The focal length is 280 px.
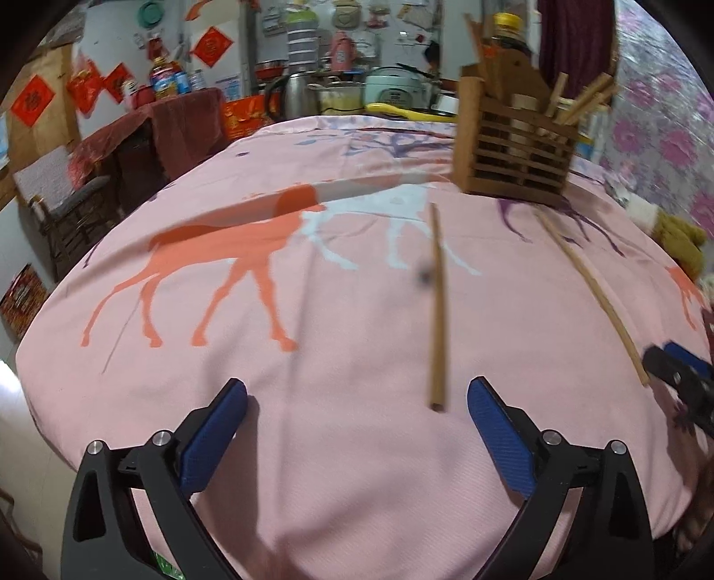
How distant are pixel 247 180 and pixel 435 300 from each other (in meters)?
0.272

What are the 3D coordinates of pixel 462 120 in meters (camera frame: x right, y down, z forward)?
(0.116, -0.203, 0.238)

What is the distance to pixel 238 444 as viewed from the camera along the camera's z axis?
0.310ft

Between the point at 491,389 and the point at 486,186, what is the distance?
24.9cm

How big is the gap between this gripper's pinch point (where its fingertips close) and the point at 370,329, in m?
0.024

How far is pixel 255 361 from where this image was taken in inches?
4.90

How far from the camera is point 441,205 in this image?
0.801 feet

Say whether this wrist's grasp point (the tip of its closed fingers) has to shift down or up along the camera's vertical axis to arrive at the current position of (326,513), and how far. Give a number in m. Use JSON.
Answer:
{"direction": "down", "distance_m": 0.040}

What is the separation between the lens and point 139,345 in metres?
0.125

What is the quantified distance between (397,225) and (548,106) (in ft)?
0.930

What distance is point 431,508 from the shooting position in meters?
0.078

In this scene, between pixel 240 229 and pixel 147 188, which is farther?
pixel 147 188

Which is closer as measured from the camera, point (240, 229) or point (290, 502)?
point (290, 502)

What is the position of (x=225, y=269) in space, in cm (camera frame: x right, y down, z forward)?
(-9.3, -2.4, 17.5)

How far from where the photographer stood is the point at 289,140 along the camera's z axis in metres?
0.448

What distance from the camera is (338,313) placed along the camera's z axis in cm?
14.7

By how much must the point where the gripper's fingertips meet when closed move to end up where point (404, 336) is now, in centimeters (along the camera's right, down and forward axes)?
(2.4, -1.8, 0.6)

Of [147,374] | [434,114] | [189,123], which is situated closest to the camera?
[147,374]

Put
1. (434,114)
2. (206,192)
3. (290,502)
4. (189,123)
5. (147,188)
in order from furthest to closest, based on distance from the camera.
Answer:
(147,188)
(189,123)
(434,114)
(206,192)
(290,502)

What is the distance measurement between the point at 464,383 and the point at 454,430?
0.080 feet

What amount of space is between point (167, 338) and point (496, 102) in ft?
1.109

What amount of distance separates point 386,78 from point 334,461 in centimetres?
102.1

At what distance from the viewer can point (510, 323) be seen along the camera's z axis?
5.63 inches

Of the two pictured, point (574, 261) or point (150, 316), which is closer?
point (150, 316)

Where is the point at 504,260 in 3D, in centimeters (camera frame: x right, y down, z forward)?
(11.1, -3.3, 18.6)

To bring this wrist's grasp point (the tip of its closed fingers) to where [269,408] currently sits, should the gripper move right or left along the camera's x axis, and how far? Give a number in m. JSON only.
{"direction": "left", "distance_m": 0.038}

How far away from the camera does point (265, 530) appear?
0.070 m
